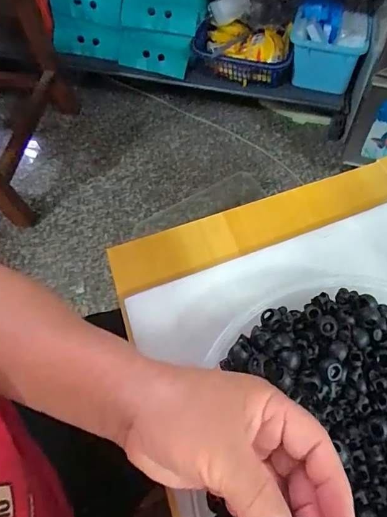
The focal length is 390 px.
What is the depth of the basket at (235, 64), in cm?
110.4
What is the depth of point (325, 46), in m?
1.050
